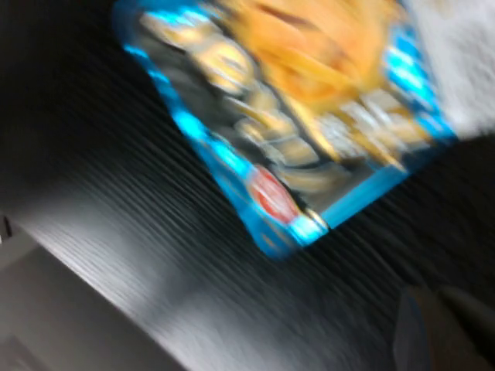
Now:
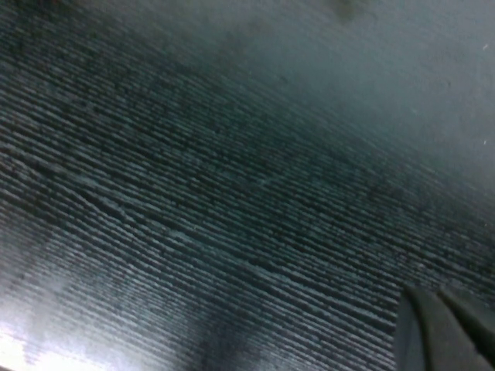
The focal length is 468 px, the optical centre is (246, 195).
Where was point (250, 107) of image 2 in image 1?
out of view
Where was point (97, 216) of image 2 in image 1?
[388, 277]
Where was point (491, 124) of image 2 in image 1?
out of view
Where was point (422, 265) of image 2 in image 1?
out of view
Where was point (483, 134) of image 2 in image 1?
out of view
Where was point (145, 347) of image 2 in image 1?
out of view
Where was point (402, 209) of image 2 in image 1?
out of view
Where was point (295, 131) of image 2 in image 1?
out of view
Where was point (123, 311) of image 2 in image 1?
out of view
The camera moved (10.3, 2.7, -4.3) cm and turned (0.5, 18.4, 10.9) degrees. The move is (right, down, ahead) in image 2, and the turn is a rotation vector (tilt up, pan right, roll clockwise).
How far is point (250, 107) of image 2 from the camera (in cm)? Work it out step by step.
Same point in image 1: out of view, so can't triangulate
Estimated depth ≈ 34.2 cm
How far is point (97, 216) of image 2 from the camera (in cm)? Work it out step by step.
Same point in image 1: (388, 277)
Lens distortion: small
Corrected for the turn = (388, 277) rotated by (-0.5, -18.4, -10.9) degrees = (247, 264)
Parallax in x = 247 − 97 = 150 px
Pixels from centre = 247 − 246 = 1 px
Depth = (focal length × move right − pixels from centre × move ahead) ÷ parallax = (468 × 10.3 − 1 × (-4.3)) ÷ 150 = (4820.4 − (-4.3)) ÷ 150 = 4824.7 ÷ 150 = 32.2 cm
